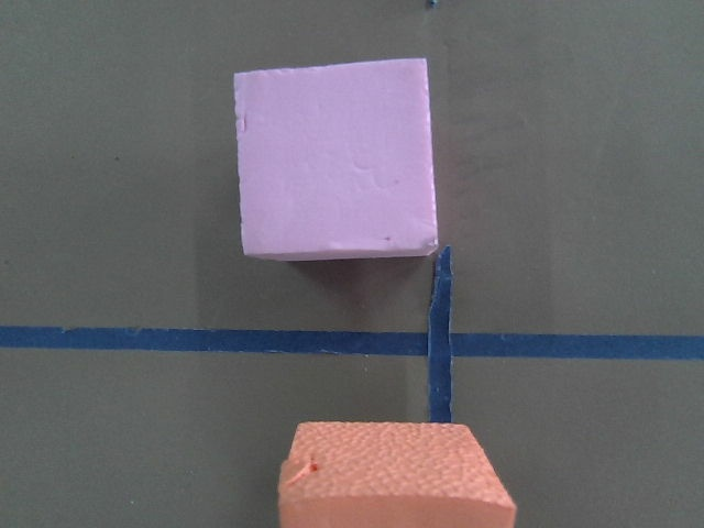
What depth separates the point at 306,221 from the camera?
0.529 feet

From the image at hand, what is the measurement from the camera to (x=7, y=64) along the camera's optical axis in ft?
0.764

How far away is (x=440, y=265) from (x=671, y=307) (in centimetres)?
9.4

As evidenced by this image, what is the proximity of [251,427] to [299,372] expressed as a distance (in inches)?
1.25

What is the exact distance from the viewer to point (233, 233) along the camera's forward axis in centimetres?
22.2

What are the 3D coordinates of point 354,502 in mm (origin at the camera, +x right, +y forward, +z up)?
(1, 116, -54)

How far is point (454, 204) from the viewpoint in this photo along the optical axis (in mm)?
215

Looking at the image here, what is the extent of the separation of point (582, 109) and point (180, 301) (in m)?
0.189

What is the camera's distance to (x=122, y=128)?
22.8 centimetres

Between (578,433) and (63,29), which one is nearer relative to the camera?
(578,433)

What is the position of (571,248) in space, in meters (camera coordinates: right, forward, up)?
(0.090, 0.210, 0.007)

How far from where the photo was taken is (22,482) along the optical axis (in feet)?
0.746

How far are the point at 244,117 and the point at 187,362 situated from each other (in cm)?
11.4

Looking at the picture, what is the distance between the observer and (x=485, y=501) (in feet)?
0.377

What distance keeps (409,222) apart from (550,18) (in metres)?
0.124

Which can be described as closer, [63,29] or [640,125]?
[640,125]

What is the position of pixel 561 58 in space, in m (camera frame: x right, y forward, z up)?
(0.087, 0.213, 0.087)

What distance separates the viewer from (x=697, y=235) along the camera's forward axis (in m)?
0.206

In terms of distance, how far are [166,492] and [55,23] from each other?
216 mm

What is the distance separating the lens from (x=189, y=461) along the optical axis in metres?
0.221
